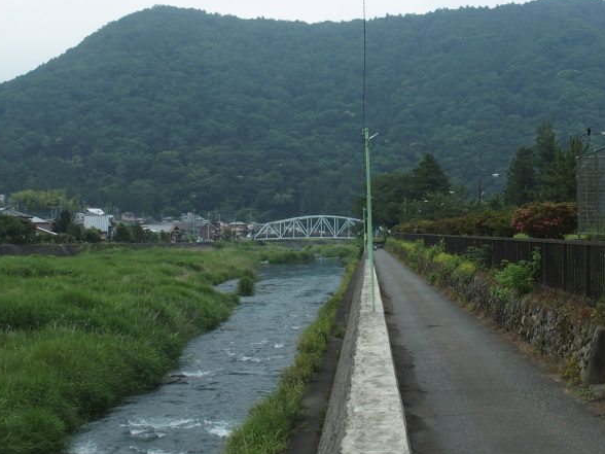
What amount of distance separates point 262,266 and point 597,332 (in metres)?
67.1

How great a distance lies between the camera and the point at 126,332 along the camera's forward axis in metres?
19.0

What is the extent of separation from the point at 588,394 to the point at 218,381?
921 cm

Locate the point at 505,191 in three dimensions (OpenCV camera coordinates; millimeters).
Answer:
(16751, -2895, 66068)

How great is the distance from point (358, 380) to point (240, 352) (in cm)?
1127

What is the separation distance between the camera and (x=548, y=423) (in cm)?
754

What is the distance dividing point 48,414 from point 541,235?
1275 cm

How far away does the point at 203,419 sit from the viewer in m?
13.0

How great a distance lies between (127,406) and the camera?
568 inches

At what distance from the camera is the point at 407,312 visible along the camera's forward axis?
19.4m

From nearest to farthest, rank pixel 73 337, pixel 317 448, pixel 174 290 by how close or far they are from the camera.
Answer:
pixel 317 448 → pixel 73 337 → pixel 174 290

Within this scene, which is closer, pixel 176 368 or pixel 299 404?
pixel 299 404

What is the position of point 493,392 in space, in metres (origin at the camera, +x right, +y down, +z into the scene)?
(2.18, 1.89, 9.22)

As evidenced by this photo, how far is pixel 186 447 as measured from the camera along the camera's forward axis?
11321 mm

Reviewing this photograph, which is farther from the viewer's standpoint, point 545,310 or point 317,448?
point 545,310

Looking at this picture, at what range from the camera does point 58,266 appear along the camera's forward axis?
1393 inches

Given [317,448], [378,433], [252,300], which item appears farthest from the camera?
[252,300]

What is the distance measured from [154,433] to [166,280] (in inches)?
820

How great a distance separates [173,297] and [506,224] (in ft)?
36.3

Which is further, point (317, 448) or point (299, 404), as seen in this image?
point (299, 404)

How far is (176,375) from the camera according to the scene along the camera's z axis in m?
17.4

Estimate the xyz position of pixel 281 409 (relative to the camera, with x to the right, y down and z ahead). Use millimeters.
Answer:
(-259, 2226, 9888)

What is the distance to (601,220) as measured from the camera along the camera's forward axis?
1536 cm
